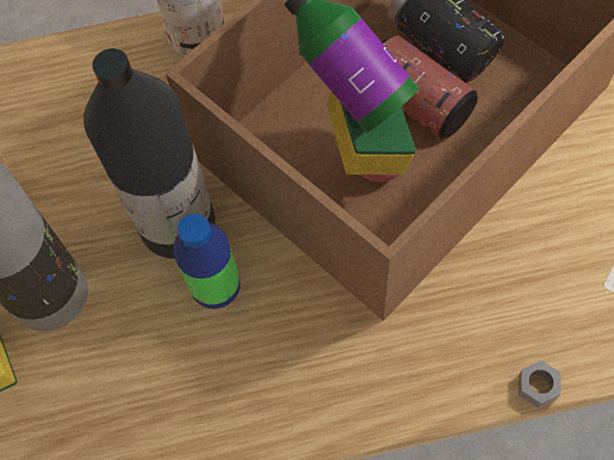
Prompt: For the log: distance between the bottle at (350, 60) and pixel (207, 123)?
A: 25.2 centimeters B: 11.0 centimeters C: 16.7 centimeters
Response: C: 16.7 centimeters

Prompt: In this image, is pixel (425, 162) over 200 centimeters away from the camera?
A: No B: Yes
Response: A: No

Prompt: What depth does the camera see pixel (207, 123) at?
A: 91.3 centimeters B: 360.1 centimeters C: 181.3 centimeters
Response: A: 91.3 centimeters

Prompt: Pixel (277, 128) from pixel (308, 85), distance?
A: 7.0 centimeters B: 3.3 centimeters
Response: A: 7.0 centimeters

Prompt: Camera distance of pixel (572, 106)?
A: 97.6 centimeters B: 63.7 centimeters
Response: A: 97.6 centimeters

Prompt: Determine whether pixel (277, 128) or the bottle at (350, 60) is closer to the camera.
A: pixel (277, 128) B: the bottle at (350, 60)
Response: B: the bottle at (350, 60)

Prompt: What distance is pixel (308, 85) from the camera at?
A: 107.9 centimeters B: 165.2 centimeters C: 70.5 centimeters
Response: A: 107.9 centimeters

